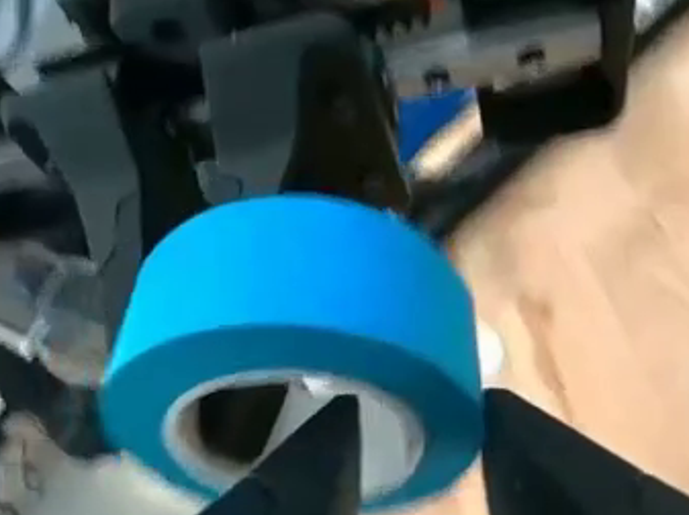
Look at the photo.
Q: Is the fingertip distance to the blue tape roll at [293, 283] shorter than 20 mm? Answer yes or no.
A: no
